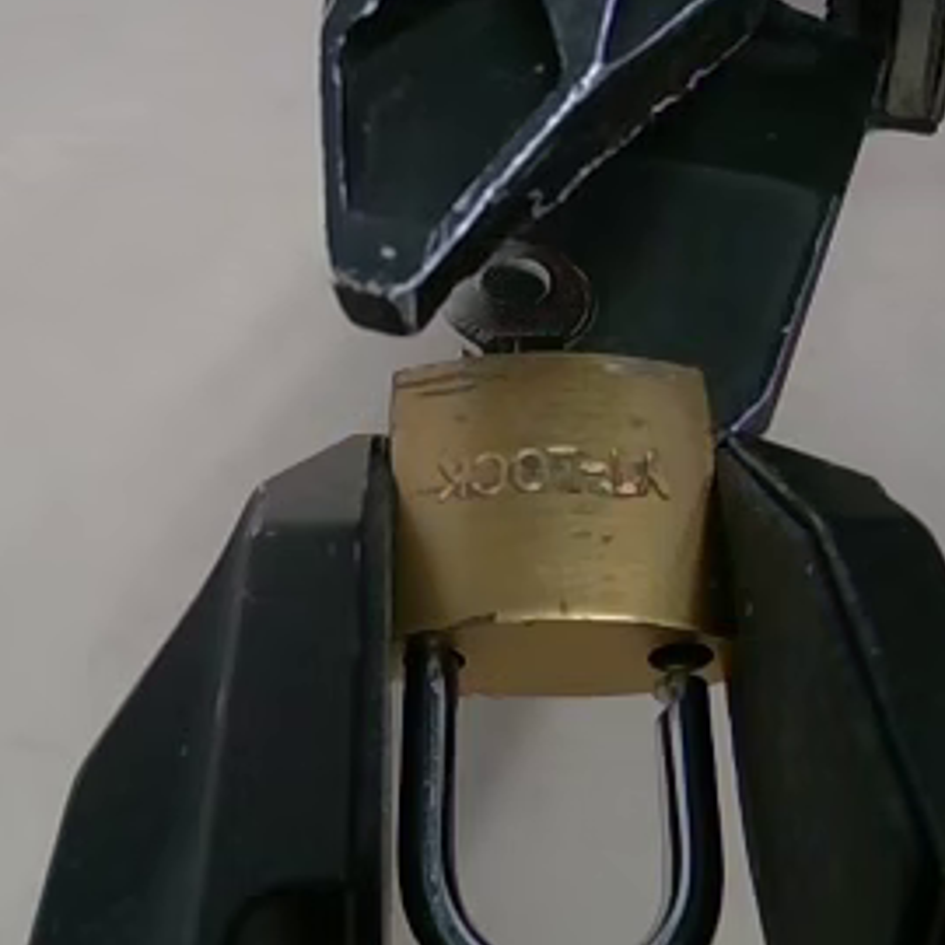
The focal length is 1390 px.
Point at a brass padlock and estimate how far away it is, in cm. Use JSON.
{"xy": [551, 470], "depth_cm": 8.7}
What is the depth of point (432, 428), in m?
0.090
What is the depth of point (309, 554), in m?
0.079
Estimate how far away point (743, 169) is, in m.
0.117
